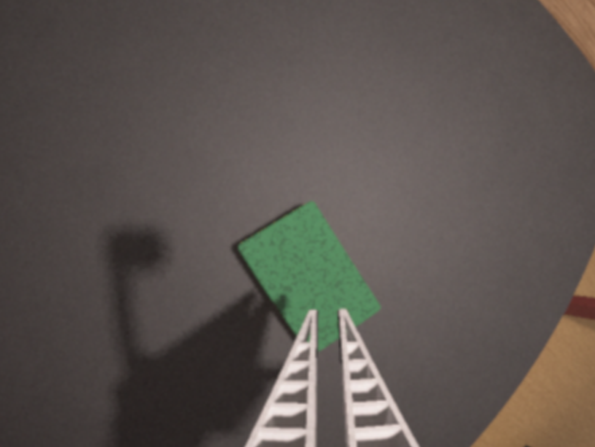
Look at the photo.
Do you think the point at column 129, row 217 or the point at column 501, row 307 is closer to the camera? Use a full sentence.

In this photo, of the point at column 129, row 217 and the point at column 501, row 307, the one closer to the camera is the point at column 129, row 217.

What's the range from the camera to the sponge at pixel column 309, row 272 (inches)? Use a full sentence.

The photo places the sponge at pixel column 309, row 272 at a depth of 10 inches.

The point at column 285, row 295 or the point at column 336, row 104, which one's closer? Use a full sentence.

Of the point at column 336, row 104 and the point at column 285, row 295, the camera is closer to the point at column 285, row 295.

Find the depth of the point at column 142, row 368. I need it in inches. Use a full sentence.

The photo places the point at column 142, row 368 at a depth of 10 inches.

